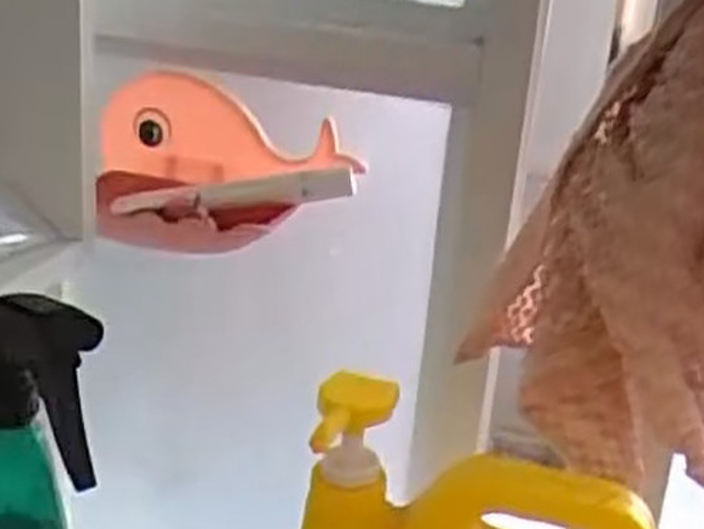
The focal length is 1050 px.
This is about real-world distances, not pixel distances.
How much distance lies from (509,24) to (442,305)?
0.18 m

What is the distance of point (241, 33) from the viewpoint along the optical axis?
596 mm

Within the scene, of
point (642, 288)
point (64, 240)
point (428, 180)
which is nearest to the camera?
point (642, 288)

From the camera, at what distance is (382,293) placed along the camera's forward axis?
25.71 inches

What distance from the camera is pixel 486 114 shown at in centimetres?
54.8

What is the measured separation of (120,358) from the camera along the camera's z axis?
617 millimetres

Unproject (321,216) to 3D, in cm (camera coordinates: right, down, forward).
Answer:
(-1.8, -2.8, 60.3)

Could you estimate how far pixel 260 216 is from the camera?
598 millimetres

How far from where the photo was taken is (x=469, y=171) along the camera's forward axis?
22.38 inches

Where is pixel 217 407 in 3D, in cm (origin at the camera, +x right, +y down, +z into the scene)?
(-8.5, 9.0, 65.8)

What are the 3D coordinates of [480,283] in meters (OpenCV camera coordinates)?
(0.078, 0.011, 0.628)

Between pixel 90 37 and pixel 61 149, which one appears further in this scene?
pixel 61 149

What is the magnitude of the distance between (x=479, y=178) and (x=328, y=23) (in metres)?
0.12

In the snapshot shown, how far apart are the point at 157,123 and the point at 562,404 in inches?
11.32

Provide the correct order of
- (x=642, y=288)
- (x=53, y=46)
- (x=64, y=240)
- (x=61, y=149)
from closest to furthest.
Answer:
(x=642, y=288) < (x=64, y=240) < (x=53, y=46) < (x=61, y=149)

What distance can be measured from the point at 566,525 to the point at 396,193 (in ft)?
0.84

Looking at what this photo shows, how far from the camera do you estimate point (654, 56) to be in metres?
0.49

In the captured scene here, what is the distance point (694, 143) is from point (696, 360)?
0.329 feet

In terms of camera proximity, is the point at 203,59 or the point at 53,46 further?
the point at 53,46

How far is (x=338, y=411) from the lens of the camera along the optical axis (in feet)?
1.34

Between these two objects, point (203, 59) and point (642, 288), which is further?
point (203, 59)

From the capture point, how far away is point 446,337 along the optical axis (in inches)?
25.47
